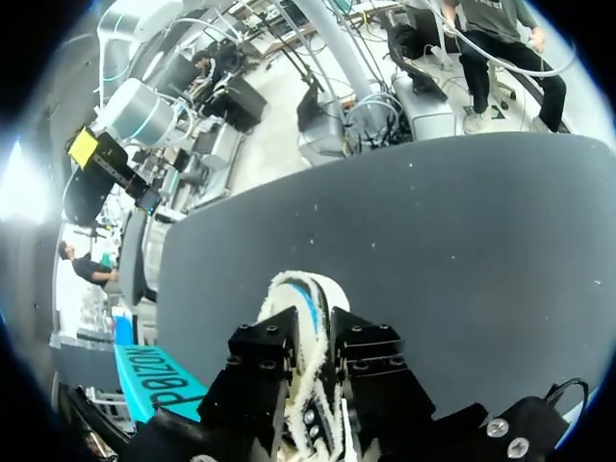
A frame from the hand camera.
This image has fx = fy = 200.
The surface at (424,333) lies at a distance from the surface at (232,261) of about 11 inches.
From the viewpoint of this photo, the surface at (365,85) is 28 inches away.
The surface at (424,333) has a depth from the camera of 6 inches.
A string stretched from the surface at (441,197) to the surface at (365,85) would measure 33 inches.
Between the surface at (449,263) and the surface at (232,261), the greater distance from the camera belongs to the surface at (232,261).
Relative to the camera, the surface at (392,349) sits at a depth of 3 inches.
The surface at (372,219) sits 8 inches from the camera.
